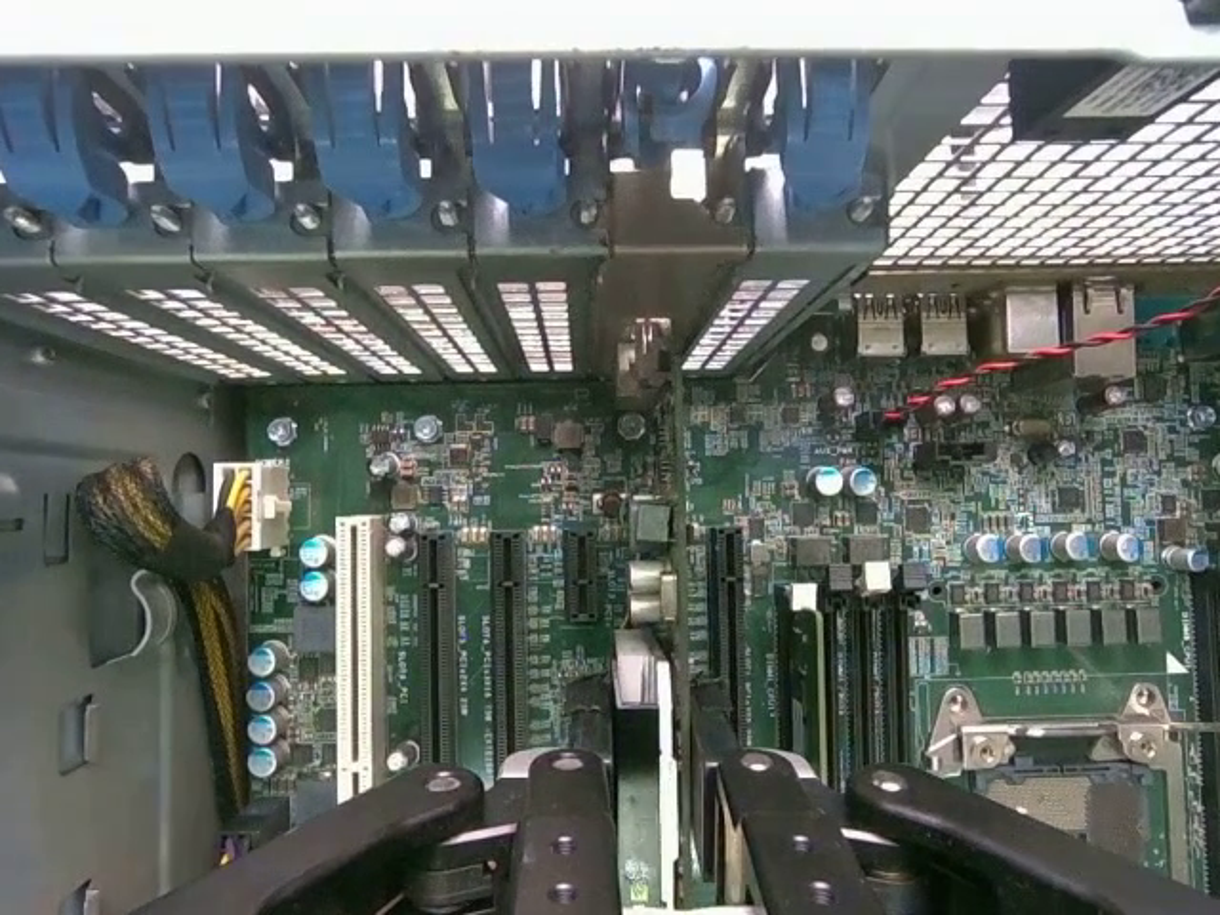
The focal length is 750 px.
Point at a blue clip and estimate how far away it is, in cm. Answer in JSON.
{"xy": [210, 143], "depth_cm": 9.5}
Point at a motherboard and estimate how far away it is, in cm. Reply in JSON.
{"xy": [946, 580], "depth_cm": 21.8}
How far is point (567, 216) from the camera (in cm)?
11.1
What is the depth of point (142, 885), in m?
0.173
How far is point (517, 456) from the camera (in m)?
0.217
